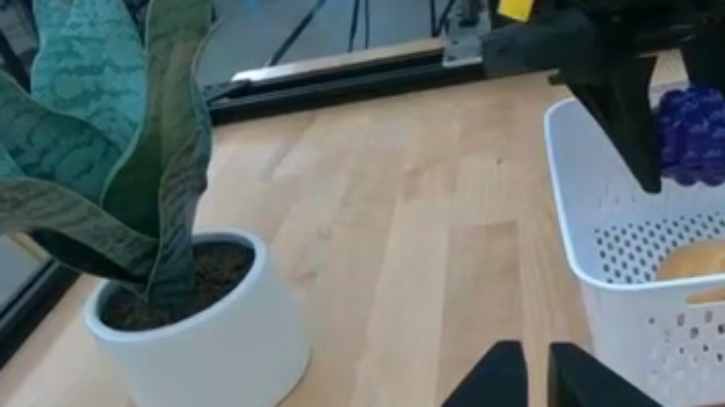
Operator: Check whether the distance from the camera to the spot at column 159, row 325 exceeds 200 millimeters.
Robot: Yep
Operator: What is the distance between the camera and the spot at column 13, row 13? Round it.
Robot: 405 centimeters
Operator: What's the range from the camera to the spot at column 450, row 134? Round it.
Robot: 61 centimeters
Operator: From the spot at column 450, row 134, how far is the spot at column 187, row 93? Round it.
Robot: 34 centimeters
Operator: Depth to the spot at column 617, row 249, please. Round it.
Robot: 40 centimeters
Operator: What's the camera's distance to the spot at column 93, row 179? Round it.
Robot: 34 centimeters
